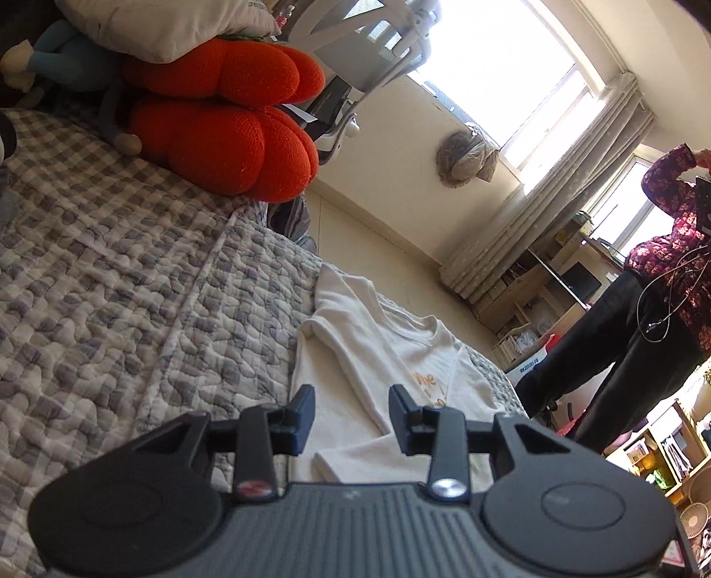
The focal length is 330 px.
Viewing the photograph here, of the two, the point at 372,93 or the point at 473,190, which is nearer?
the point at 372,93

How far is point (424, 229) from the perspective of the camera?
8.012ft

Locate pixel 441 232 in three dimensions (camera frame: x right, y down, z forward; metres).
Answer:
(0.716, -0.618, 2.458)

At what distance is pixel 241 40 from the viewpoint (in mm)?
392

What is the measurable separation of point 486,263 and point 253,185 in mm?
2216

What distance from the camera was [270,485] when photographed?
0.199 ft

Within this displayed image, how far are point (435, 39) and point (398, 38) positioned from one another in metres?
1.463

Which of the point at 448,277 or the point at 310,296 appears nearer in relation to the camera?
the point at 310,296

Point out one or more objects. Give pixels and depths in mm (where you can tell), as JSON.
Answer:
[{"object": "grey quilted bedspread", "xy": [111, 267], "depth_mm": 233}, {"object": "patterned jacket", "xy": [667, 267]}, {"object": "white sweatshirt", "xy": [356, 338], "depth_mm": 357}]

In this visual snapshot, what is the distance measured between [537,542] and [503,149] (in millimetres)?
2675

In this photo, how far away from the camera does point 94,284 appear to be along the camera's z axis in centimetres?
21.2

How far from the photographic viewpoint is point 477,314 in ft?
8.220

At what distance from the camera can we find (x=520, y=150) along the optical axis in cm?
212.1

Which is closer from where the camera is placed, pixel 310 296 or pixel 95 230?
pixel 95 230

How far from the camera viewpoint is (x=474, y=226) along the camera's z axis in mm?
2427

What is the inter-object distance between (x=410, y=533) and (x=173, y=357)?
212 millimetres

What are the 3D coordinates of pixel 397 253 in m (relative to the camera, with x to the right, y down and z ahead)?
(0.352, -0.432, 2.403)

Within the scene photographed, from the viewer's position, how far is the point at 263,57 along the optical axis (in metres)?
0.367
